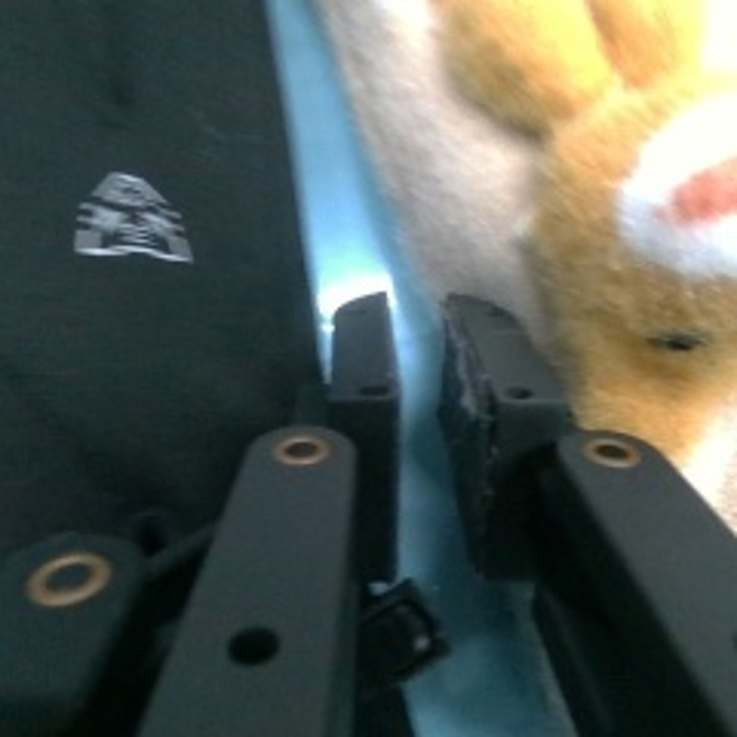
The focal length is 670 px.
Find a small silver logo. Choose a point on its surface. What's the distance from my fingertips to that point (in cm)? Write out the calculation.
Where the fingertips would meet: at (434, 380), depth ≈ 11.2 cm
Small silver logo: at (127, 222), depth ≈ 10.4 cm
Forward = object depth - fingertip depth = 10.4 - 11.2 = -0.8 cm
Right of the fingertips ≈ -4.8 cm
Down from the fingertips ≈ -2.5 cm
Straight-line distance = sqrt(forward^2 + right^2 + down^2) = sqrt((-0.8)^2 + (-4.8)^2 + (-2.5)^2) = 5.5 cm
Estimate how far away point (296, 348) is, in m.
0.105
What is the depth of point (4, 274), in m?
0.099
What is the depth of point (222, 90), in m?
0.109
